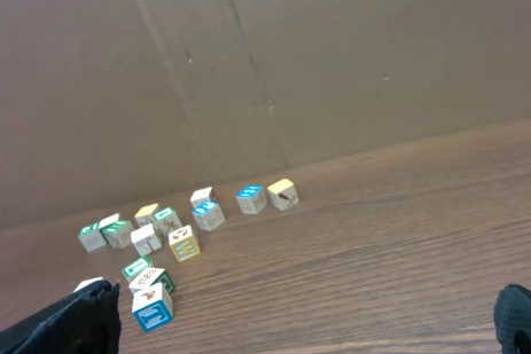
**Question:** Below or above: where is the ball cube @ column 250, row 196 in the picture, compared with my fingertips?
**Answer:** Above.

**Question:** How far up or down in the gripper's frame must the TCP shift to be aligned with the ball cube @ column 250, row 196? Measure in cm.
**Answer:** Down 19cm.

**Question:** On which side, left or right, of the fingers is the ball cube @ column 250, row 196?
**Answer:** Left.

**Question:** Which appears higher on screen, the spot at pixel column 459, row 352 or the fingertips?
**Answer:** The fingertips.

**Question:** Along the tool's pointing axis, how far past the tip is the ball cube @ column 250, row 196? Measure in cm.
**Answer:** Approximately 39cm.

